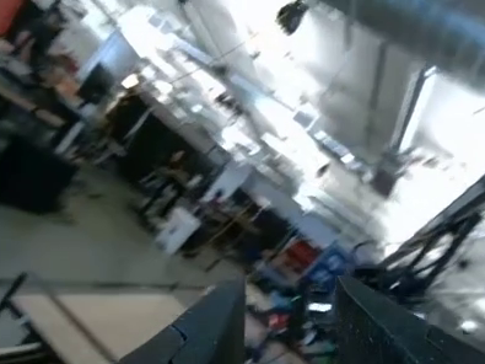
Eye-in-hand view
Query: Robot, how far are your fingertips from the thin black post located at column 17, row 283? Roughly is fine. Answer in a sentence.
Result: The separation between the fingertips and the thin black post located at column 17, row 283 measures 41 cm.
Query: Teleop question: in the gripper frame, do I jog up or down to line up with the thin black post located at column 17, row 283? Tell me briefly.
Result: Shift down.
